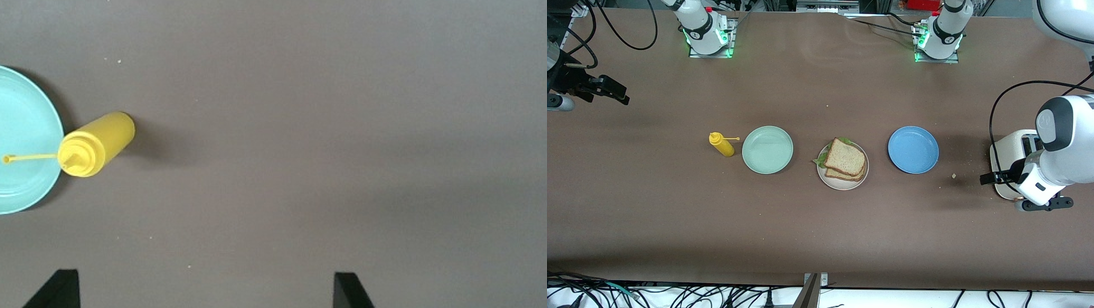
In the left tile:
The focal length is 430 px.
Q: If the end effector wanted to touch the mustard bottle at (97,144), how should it shift along each of its own axes in cm?
A: left: 12.9, then up: 0.8, then forward: 27.4
